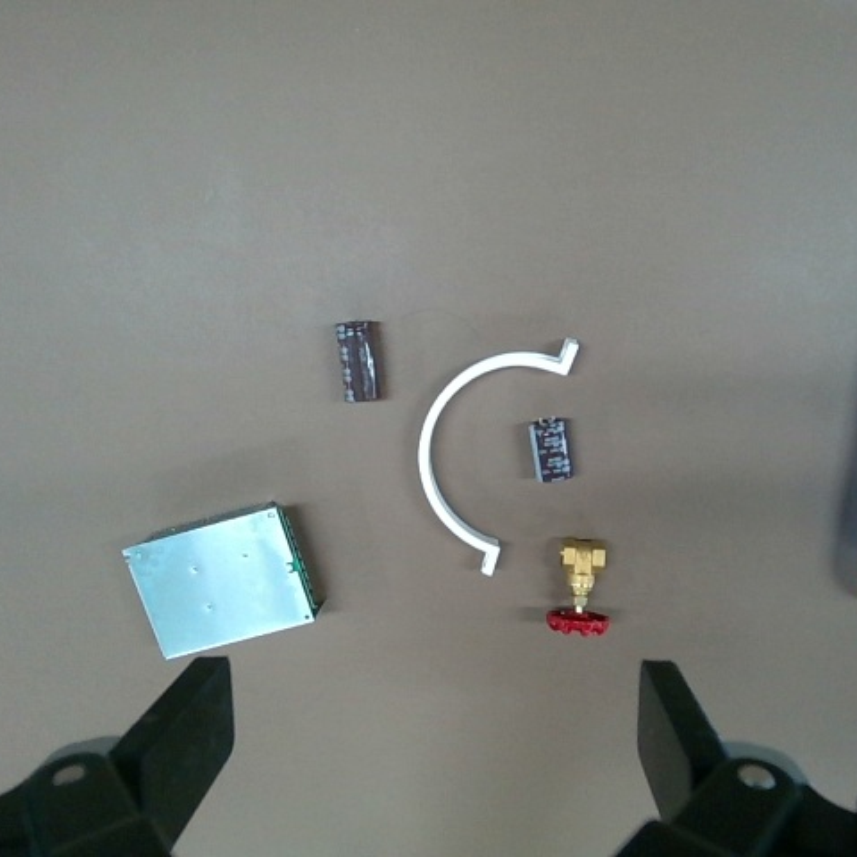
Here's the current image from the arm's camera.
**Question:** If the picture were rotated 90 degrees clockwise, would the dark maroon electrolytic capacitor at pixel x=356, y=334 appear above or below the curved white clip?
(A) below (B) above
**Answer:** (B) above

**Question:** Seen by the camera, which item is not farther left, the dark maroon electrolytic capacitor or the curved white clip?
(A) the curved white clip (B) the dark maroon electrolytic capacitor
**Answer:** (A) the curved white clip

